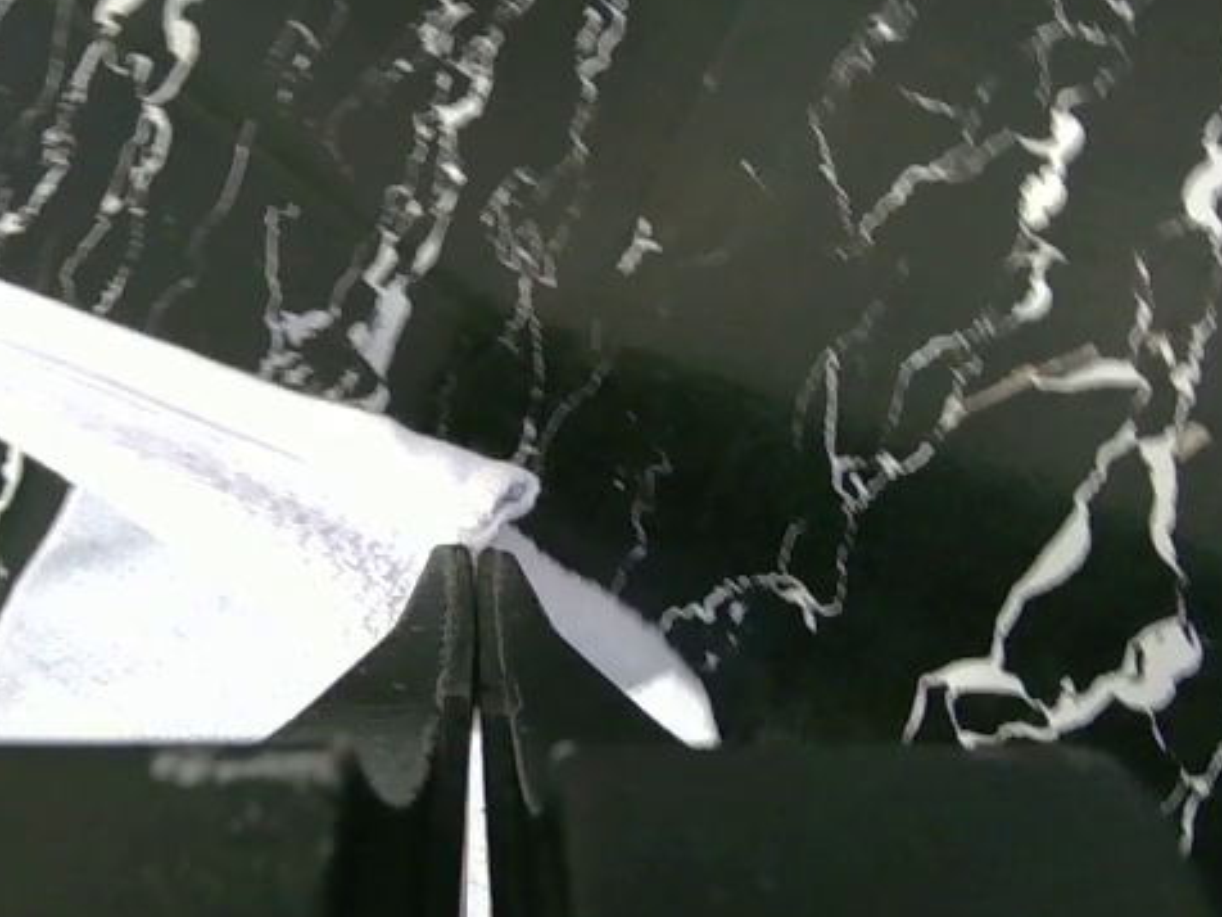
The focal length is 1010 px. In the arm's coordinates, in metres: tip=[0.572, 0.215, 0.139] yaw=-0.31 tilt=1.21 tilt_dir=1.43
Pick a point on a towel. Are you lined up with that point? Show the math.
Towel: at (247, 527)
Spot straight below the gripper: (678, 650)
Error right in the image ≈ -0.055 m
Error up in the image ≈ 0.016 m
Image right, in the arm's axes = (cos(yaw), sin(yaw)) = (cos(-0.31), sin(-0.31)) = (0.952, -0.305)
Image up, in the arm's axes = (-sin(yaw), cos(yaw)) = (0.305, 0.952)
Move = error right × image right + error up × image up = -0.055 × (0.952, -0.305) + 0.016 × (0.305, 0.952) = (-0.047, 0.032) m
New position = tip + move = (0.572, 0.215) + (-0.047, 0.032) = (0.525, 0.247) m
Length of the move = √((-0.047)² + 0.032²) = 0.057 m
Lined up (within 0.02 m)? 0.057 ≥ 0.02, so no
